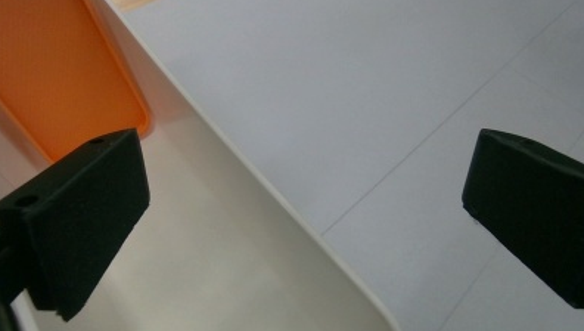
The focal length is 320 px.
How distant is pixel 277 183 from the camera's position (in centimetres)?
24.1

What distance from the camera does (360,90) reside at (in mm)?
299

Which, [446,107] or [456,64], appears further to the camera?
[456,64]

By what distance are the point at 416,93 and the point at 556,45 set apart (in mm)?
201

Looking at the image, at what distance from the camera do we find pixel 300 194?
0.24m

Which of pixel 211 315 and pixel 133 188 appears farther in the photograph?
pixel 211 315

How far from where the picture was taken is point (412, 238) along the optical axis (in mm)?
231

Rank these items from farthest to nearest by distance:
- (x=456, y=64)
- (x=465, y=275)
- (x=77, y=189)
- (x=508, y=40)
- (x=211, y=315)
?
(x=508, y=40)
(x=456, y=64)
(x=465, y=275)
(x=211, y=315)
(x=77, y=189)

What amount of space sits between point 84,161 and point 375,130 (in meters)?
0.24

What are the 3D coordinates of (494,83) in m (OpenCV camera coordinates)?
(0.203, -0.082, 0.323)

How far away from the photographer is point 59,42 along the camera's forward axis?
196 mm

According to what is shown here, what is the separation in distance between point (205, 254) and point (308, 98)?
6.28 inches

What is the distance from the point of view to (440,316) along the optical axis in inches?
8.13

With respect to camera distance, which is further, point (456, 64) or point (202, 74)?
point (456, 64)

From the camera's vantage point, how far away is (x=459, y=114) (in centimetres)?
29.7

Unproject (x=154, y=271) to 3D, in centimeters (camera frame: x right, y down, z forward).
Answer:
(-8.8, 6.7, 20.0)

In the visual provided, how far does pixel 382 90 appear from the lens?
302 millimetres

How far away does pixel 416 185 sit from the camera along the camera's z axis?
254mm

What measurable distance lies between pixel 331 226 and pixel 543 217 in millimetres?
165

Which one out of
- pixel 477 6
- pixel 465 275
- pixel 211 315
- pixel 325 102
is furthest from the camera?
pixel 477 6

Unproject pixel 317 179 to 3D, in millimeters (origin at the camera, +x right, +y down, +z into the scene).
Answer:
(20, 11, 247)

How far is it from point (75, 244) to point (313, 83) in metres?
0.26
